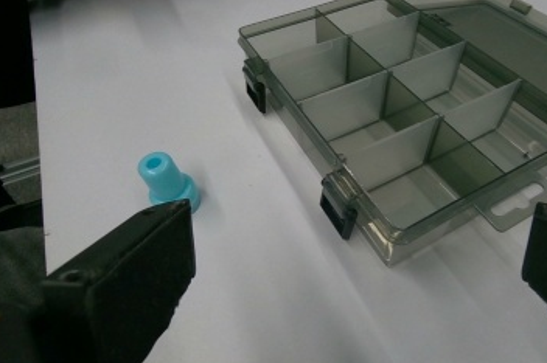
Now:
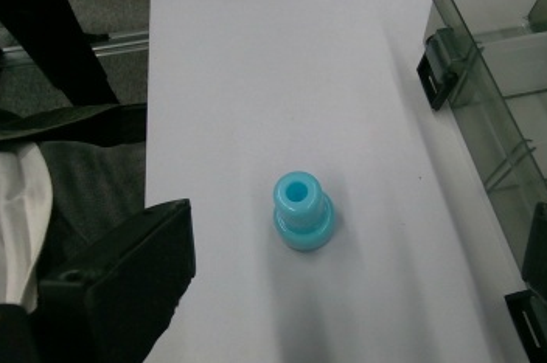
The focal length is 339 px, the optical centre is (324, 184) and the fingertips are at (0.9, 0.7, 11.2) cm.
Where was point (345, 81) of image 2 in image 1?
[199, 111]
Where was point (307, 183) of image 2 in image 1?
[161, 157]
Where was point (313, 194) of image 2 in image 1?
[165, 162]
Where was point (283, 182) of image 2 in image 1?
[144, 160]
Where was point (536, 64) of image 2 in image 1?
[313, 71]
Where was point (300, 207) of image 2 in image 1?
[157, 170]
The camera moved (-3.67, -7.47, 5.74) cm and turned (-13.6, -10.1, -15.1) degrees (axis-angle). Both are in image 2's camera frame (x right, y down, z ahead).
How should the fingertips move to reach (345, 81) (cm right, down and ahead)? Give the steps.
Match in image 1: (199, 111)
Lens distortion: small
With the camera's turn undone = (199, 111) rotated by (13.6, 10.1, 15.1) degrees = (290, 2)
Parallax in y = 2 - 81 = -79 px
Pixels from centre = 2 - 184 = -182 px
Depth = (focal length × move down - pixels from centre × move ahead) / parallax = (339 × (-7.47) - (-182) × 5.74) / (-79) = (-2532.33 - (-1044.68)) / (-79) = -1487.65 / (-79) = 18.8 cm
Right of the camera = (x - centre x) × depth / focal length = (345 - 324) × 18.8 / 339 = 1.2 cm
Down from the camera = (y - centre y) × depth / focal length = (81 - 184) × 18.8 / 339 = -5.7 cm
Offset = (right, down, depth) - fingertips = (1.2, -5.7, 18.8) - (0.9, 0.7, 11.2) = (0.3, -6.4, 7.6) cm
If I closed now, would that point be between the fingertips? no
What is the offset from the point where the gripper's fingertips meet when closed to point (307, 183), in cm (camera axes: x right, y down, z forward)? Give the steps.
Match in image 1: (161, 157)
Lens distortion: small
With the camera's turn undone = (161, 157) rotated by (13.6, 10.1, 15.1) degrees = (244, 43)
Parallax in y = 43 - 183 = -140 px
Pixels from centre = 43 - 184 = -141 px
Depth = (focal length × move down - pixels from centre × move ahead) / parallax = (339 × (-7.47) - (-141) × 5.74) / (-140) = (-2532.33 - (-809.34)) / (-140) = -1722.99 / (-140) = 12.3 cm
Right of the camera = (x - centre x) × depth / focal length = (307 - 324) × 12.3 / 339 = -0.6 cm
Down from the camera = (y - centre y) × depth / focal length = (183 - 184) × 12.3 / 339 = 0.0 cm
Offset = (right, down, depth) - fingertips = (-0.6, 0.0, 12.3) - (0.9, 0.7, 11.2) = (-1.5, -0.7, 1.1) cm
If I closed now, would that point be between the fingertips? maybe
